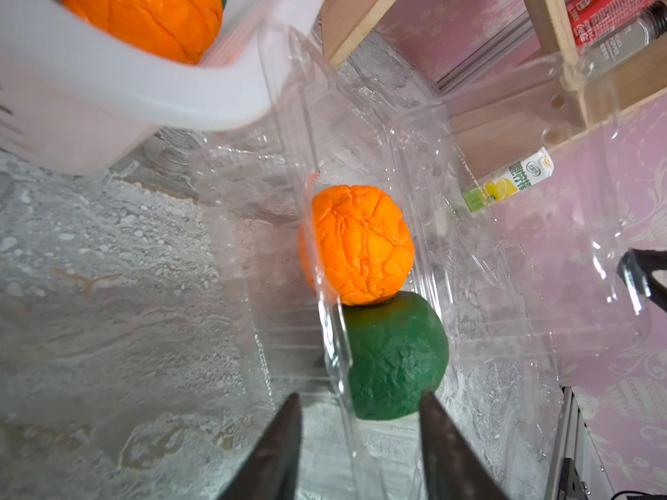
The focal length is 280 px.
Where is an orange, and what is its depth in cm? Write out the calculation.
Pixel: (365, 245)
Edge pixels: (347, 186), (381, 301)
Apparent span = sqrt((381 - 347)^2 + (301 - 186)^2) = 120 px
True span: about 6.2 cm
Depth = focal length * true span / apparent span = 280 * 6.2 / 120 = 14.5 cm
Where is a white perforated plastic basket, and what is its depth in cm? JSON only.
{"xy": [62, 63], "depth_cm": 4.6}
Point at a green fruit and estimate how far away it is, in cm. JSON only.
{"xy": [396, 332], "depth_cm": 14.0}
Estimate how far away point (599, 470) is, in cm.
55.9
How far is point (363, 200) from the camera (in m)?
0.152
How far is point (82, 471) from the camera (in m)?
0.099
